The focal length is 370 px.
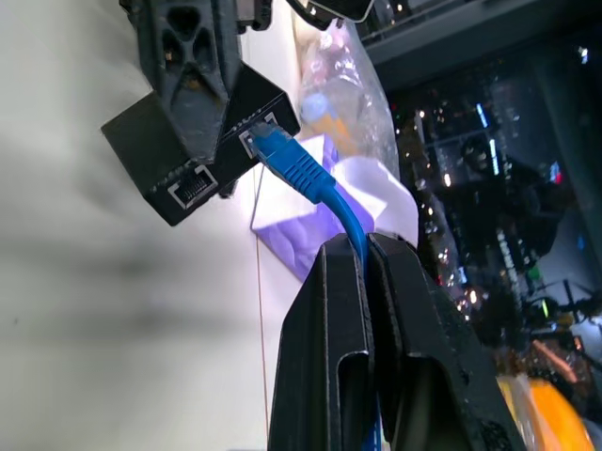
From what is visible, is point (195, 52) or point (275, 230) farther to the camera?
point (275, 230)

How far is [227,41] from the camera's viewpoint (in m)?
0.09

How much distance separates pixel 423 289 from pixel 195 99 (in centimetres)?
7.5

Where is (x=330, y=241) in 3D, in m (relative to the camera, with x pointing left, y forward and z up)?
(-0.008, 0.086, -0.004)

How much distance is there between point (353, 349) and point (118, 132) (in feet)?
0.34

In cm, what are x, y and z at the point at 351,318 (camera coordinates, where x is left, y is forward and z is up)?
(-0.9, 6.2, -1.6)

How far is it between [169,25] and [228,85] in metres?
0.02

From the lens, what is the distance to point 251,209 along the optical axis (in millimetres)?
289

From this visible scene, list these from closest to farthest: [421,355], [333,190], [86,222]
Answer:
1. [421,355]
2. [333,190]
3. [86,222]

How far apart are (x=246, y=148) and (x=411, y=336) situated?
0.08 m

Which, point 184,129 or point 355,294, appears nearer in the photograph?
point 355,294

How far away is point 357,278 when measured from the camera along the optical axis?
0.07 metres

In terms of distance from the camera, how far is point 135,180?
10.9 cm

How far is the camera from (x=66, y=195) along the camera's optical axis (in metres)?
0.14

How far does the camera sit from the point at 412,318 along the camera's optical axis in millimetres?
62

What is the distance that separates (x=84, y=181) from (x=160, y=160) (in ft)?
0.17

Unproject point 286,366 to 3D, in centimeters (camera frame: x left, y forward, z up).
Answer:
(0.2, 6.1, -2.3)

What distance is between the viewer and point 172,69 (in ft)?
0.30

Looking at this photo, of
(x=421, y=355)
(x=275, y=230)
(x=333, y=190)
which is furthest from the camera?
(x=275, y=230)

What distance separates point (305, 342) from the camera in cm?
6.1

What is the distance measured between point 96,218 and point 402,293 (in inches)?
4.96

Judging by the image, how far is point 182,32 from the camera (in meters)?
0.09

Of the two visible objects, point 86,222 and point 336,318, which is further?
point 86,222
